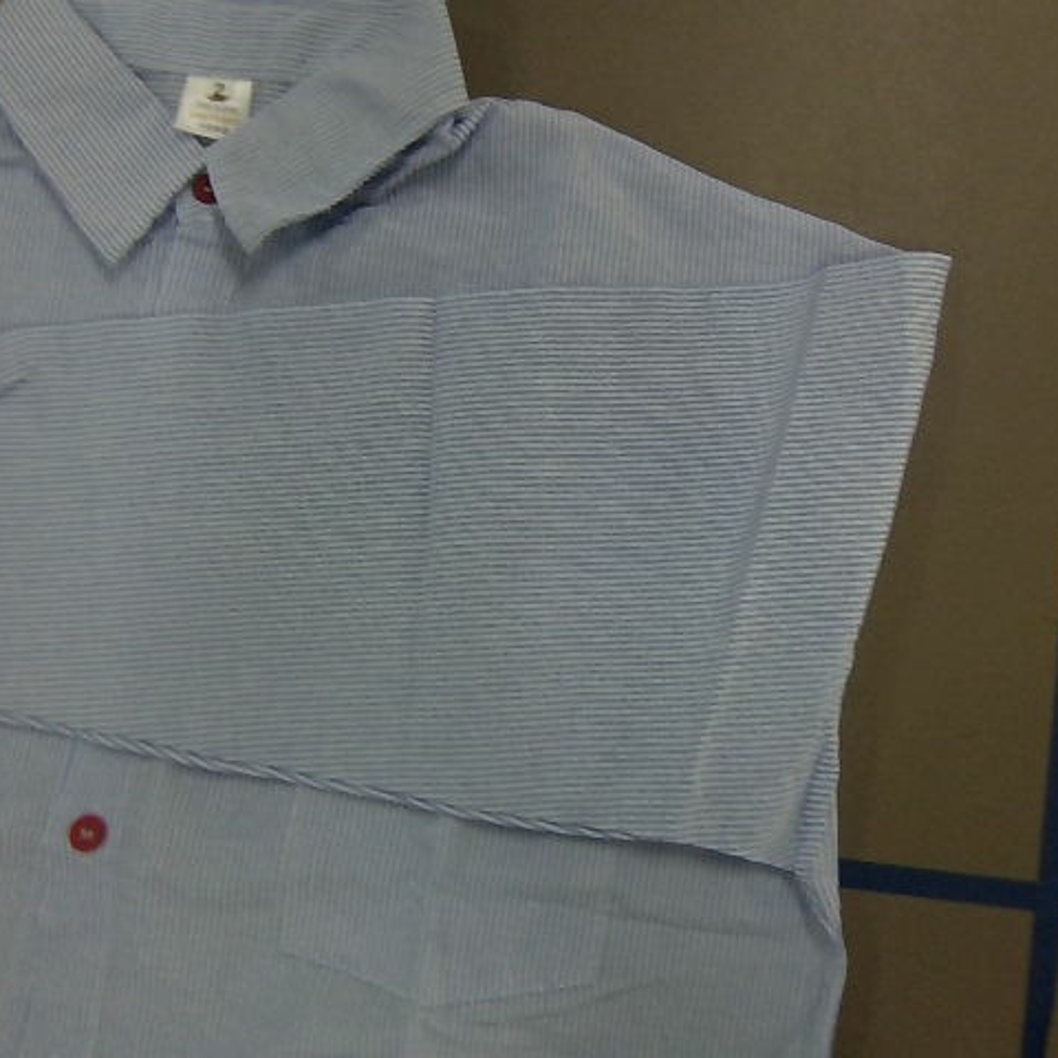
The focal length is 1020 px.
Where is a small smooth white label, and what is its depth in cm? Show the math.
Position in the image: (212, 109)
Edge pixels: (179, 103), (247, 111)
Span in the image = sqrt((247 - 179)**2 + (111 - 103)**2) = 68 px
Real span ~ 2.6 cm
Distance from the camera = focal length * real span / span in the image = 1020 * 2.6 / 68 = 39.0 cm
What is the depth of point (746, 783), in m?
0.344
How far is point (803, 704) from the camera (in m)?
0.346
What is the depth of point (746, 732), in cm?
34.6
